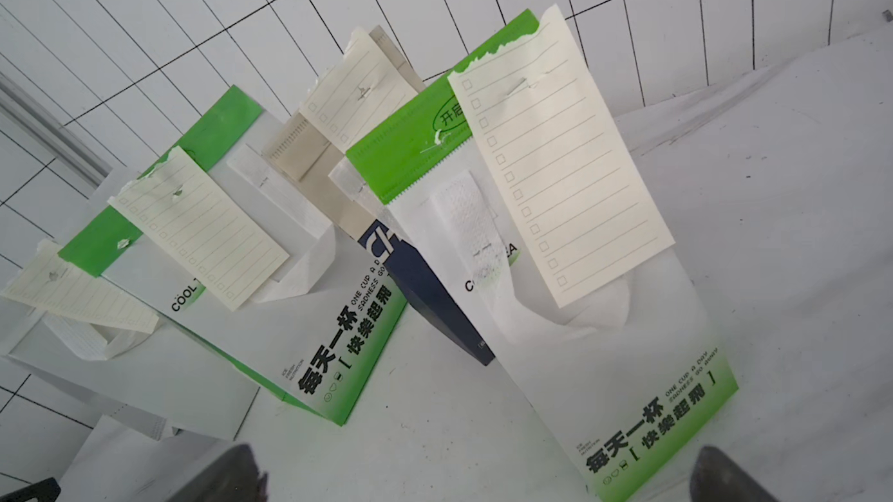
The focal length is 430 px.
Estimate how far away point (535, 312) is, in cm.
24.5
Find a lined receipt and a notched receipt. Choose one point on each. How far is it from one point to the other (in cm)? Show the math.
Lined receipt: at (584, 212), depth ≈ 23.7 cm
Notched receipt: at (361, 91), depth ≈ 31.1 cm
Offset in the image plane ≈ 16.4 cm
Depth offset = 31.1 - 23.7 = 7.4 cm
Total distance = sqrt(offset in the image plane^2 + depth offset^2) = sqrt(16.4^2 + 7.4^2) = 18.0 cm
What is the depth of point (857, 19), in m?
0.482
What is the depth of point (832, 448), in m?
0.266
